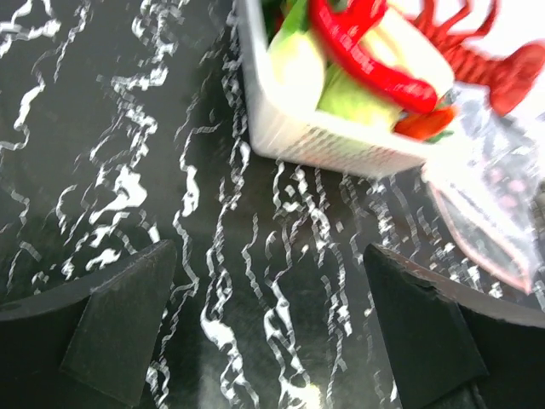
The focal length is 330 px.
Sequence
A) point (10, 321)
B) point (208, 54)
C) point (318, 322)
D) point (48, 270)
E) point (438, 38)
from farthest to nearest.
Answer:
1. point (208, 54)
2. point (438, 38)
3. point (318, 322)
4. point (48, 270)
5. point (10, 321)

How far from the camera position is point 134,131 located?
31.2 cm

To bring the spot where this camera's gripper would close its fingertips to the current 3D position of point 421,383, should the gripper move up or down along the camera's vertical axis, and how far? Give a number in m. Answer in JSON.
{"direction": "down", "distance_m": 0.031}

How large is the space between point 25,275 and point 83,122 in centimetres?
14.1

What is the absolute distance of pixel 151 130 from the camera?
0.321m

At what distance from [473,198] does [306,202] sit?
34.6 cm

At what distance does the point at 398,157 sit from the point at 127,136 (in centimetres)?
27.8

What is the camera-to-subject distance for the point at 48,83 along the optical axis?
295mm

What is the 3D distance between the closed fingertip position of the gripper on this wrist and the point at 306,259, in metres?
0.189

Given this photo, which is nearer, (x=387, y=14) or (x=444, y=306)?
(x=444, y=306)

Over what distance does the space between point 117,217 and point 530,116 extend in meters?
1.006

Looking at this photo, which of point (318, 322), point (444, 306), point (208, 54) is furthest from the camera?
point (208, 54)

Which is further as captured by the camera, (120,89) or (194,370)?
(120,89)

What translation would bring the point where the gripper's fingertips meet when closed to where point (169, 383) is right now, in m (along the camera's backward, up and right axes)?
(-0.080, -0.103, -0.070)

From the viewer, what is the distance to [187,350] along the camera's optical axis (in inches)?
9.61

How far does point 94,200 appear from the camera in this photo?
0.869ft

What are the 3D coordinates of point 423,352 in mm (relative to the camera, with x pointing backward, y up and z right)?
(-92, -41, 42)

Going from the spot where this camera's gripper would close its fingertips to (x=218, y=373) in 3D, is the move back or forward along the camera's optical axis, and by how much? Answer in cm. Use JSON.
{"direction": "forward", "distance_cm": 9.7}

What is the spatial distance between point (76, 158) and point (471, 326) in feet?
0.978

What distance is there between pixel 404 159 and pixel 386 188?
0.082 meters

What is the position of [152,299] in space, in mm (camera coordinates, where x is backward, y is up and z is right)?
(-124, -34, -45)

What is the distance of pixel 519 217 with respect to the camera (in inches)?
23.28

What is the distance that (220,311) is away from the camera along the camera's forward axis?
0.881 feet

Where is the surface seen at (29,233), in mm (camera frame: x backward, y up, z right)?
(-233, -19, -173)

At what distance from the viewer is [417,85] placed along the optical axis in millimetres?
284

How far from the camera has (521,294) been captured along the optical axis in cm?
47.8

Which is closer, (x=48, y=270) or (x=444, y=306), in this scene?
(x=444, y=306)
